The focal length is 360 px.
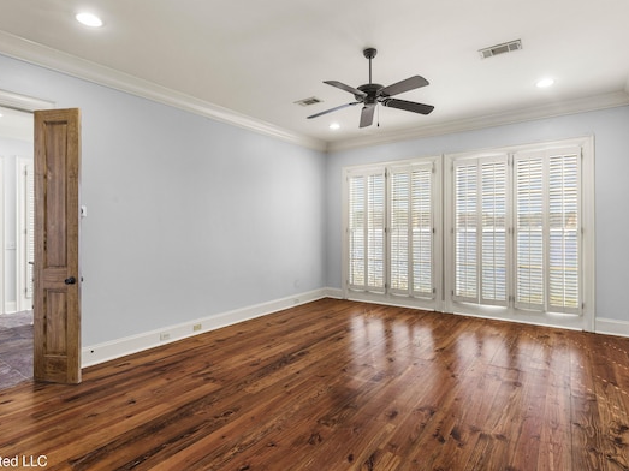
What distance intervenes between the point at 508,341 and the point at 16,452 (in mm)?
4371

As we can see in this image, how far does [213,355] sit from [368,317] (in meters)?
2.33

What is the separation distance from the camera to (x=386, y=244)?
6.05 m

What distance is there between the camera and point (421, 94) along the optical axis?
421 cm

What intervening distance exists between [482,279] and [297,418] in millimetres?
3654

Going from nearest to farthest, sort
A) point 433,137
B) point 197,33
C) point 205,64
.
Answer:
point 197,33 < point 205,64 < point 433,137

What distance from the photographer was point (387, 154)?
19.9ft

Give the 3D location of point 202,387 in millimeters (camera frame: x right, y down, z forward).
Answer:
(-922, 1259, 3058)

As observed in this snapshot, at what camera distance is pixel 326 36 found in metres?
2.97

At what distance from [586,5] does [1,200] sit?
7662 millimetres

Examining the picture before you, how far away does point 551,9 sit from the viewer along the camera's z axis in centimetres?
254

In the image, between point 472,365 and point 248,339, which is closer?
point 472,365

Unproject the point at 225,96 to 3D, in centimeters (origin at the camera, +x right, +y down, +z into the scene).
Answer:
(-107, -168, 438)

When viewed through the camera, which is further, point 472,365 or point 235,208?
point 235,208

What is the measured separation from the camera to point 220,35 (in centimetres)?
299

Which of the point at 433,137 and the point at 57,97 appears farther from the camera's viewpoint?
the point at 433,137

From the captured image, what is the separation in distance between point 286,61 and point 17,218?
208 inches

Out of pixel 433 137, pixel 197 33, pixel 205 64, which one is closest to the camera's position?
pixel 197 33

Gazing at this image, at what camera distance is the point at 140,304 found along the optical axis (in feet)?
13.1

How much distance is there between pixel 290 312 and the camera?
5.63m

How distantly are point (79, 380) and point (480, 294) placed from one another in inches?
189

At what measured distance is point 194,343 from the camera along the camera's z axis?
4.25 m

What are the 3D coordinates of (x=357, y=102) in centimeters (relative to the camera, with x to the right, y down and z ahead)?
(39, -119, 319)
